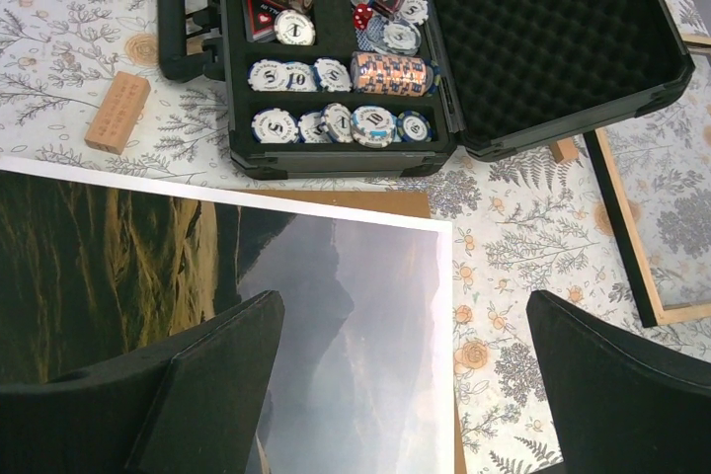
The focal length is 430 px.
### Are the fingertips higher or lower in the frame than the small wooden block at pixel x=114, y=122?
In the frame, the fingertips appear lower than the small wooden block at pixel x=114, y=122.

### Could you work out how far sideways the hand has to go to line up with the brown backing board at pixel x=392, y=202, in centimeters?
I'd say 2.0 cm to the left.

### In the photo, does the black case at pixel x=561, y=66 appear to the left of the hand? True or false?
false

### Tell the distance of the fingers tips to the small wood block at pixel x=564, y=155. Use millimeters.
Something like 432 mm.

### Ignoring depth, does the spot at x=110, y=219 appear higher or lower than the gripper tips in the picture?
The spot at x=110, y=219 is higher in the picture.

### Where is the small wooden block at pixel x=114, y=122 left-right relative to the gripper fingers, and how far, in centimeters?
From here, 25.6 cm to the left.

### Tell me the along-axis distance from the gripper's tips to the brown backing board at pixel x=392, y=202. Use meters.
0.224 m or so.

